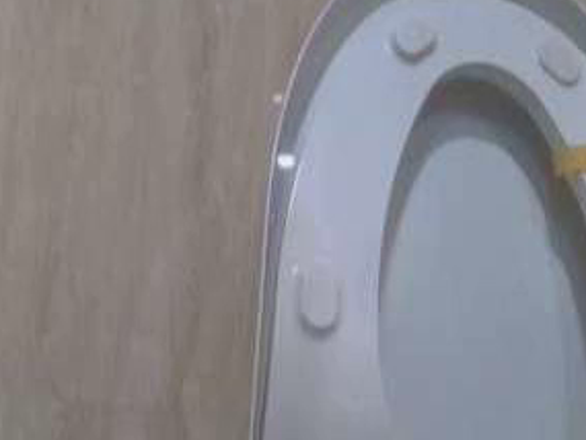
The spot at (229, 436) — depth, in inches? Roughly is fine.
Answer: Roughly 31 in.
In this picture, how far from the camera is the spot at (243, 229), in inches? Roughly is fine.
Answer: 32 in.
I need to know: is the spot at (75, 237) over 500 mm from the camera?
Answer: yes
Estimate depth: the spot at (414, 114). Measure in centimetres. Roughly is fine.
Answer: The camera is 58 cm from the spot at (414, 114).
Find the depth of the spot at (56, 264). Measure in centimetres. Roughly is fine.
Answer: I'd say 75 cm.
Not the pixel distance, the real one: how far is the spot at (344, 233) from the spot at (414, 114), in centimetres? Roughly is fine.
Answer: Close to 11 cm.
